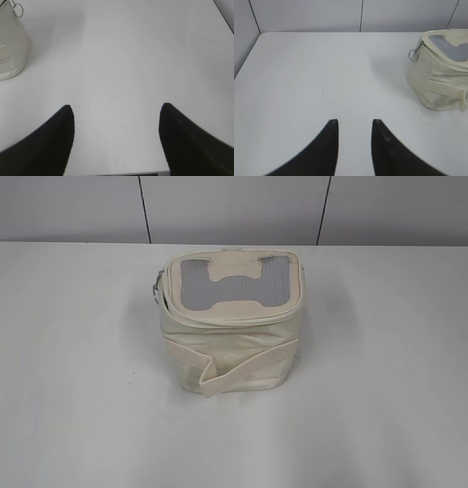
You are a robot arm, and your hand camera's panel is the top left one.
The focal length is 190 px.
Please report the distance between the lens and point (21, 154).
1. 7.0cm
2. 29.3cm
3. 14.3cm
1.
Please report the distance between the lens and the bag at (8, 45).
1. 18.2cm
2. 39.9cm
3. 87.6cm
2.
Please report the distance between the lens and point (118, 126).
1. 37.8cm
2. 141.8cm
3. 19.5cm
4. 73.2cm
1.
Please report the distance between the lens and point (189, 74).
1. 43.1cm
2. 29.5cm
1.
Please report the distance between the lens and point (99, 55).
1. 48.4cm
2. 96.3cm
1.
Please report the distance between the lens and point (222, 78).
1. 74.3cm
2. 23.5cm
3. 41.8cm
3.
